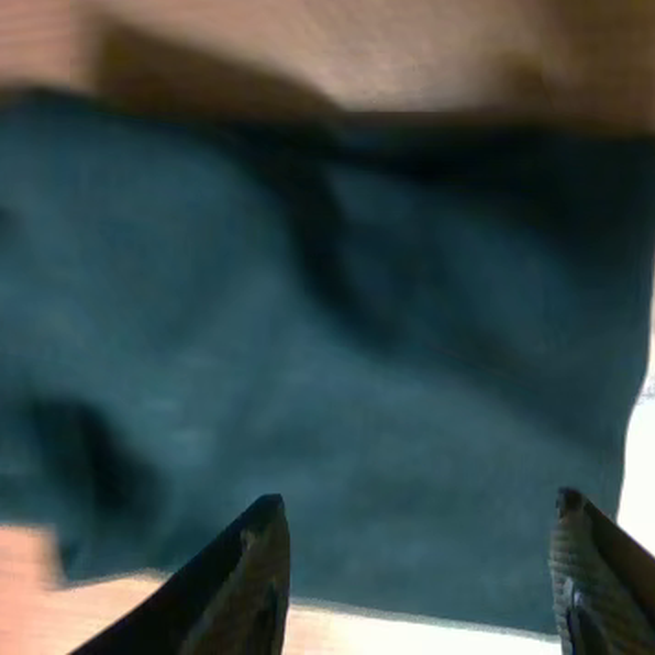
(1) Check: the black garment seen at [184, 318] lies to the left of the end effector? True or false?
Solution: true
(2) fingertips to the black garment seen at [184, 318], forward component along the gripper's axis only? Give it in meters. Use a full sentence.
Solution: For the fingertips to be even with the black garment seen at [184, 318], the arm must advance 0.072 meters.
